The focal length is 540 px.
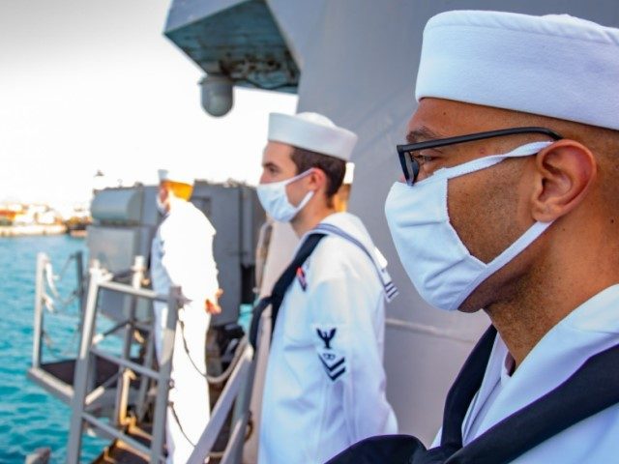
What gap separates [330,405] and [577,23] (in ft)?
4.72

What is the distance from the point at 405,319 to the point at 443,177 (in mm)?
1910

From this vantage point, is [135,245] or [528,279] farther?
[135,245]

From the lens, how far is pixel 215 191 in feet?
26.8

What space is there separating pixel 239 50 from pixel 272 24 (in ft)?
4.21

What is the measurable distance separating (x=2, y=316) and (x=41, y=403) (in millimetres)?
7304

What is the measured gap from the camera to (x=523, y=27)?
88cm

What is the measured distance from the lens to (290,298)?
6.90 feet

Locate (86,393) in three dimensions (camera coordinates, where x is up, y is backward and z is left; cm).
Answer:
(-106, -351, 145)

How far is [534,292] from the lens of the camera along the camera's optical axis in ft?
2.81

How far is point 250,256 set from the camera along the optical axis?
8188mm

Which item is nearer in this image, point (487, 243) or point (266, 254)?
point (487, 243)

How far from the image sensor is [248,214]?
832 cm

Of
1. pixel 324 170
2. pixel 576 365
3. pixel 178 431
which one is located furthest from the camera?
pixel 178 431

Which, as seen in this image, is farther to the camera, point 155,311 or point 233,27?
point 233,27

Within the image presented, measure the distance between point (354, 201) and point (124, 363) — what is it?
1.81 m

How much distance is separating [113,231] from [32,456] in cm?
391

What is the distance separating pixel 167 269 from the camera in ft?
14.5

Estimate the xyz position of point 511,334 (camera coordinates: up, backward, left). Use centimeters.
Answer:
(-18, -92, -35)

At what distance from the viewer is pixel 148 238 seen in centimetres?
727

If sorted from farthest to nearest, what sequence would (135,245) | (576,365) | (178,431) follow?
(135,245), (178,431), (576,365)

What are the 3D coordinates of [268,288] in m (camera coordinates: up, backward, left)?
(-0.38, -3.60, 0.28)

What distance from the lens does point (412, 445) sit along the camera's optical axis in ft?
3.43
